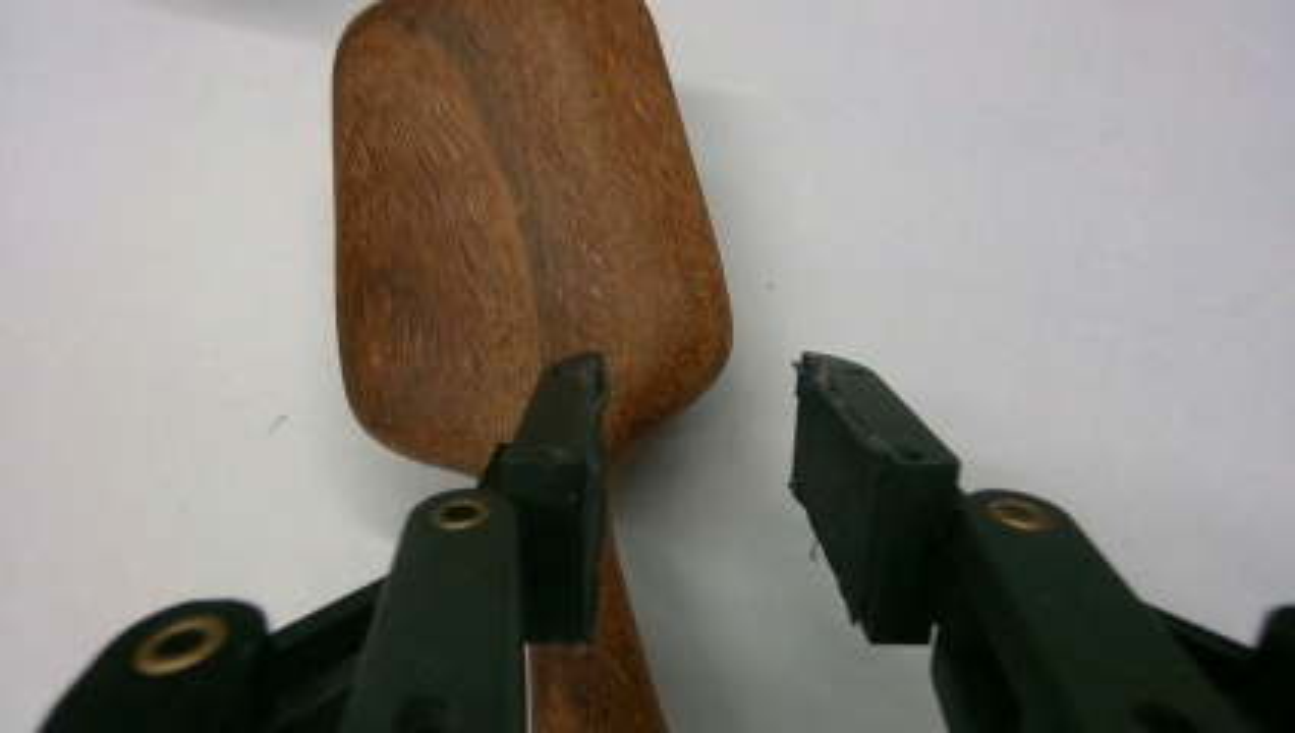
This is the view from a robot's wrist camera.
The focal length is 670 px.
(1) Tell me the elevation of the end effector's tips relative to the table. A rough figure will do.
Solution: 4 centimeters
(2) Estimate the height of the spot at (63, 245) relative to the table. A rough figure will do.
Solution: 0 centimeters
